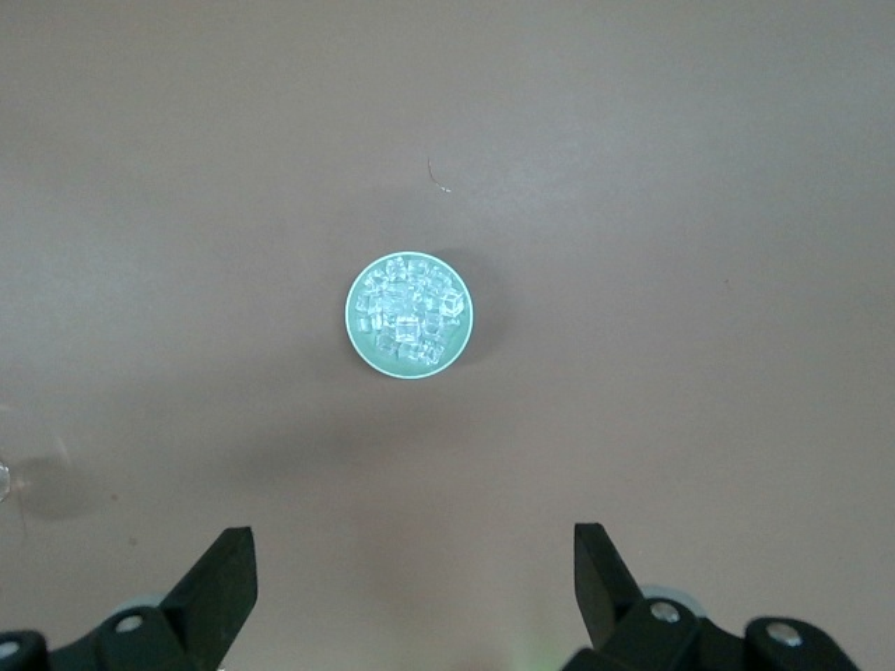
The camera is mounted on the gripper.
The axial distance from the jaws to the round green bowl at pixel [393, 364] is 0.432 m.
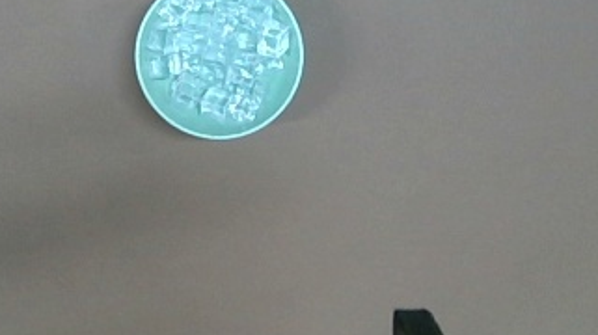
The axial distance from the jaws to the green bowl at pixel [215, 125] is 0.431 m.
